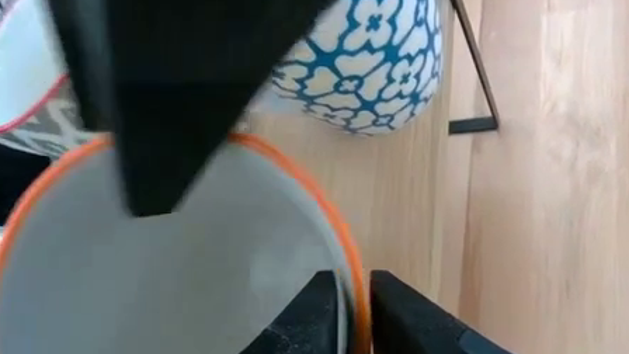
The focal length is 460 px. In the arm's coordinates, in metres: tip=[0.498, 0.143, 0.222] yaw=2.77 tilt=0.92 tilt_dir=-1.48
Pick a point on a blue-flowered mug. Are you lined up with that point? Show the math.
Blue-flowered mug: pixel (368, 38)
Where the gripper would land if lowered vertically: (358, 286)
Error right in the image ≈ 0.003 m
Error up in the image ≈ 0.085 m
Image right, in the arm's axes = (cos(yaw), sin(yaw)) = (cos(2.77), sin(2.77)) = (-0.932, 0.363)
Image up, in the arm's axes = (-sin(yaw), cos(yaw)) = (-0.363, -0.932)
Move = error right × image right + error up × image up = 0.003 × (-0.932, 0.363) + 0.085 × (-0.363, -0.932) = (-0.034, -0.078) m
New position = tip + move = (0.498, 0.143) + (-0.034, -0.078) = (0.464, 0.065) m
Length of the move = √((-0.034)² + (-0.078)²) = 0.085 m
Lined up (within 0.02 m)? 0.085 ≥ 0.02, so no
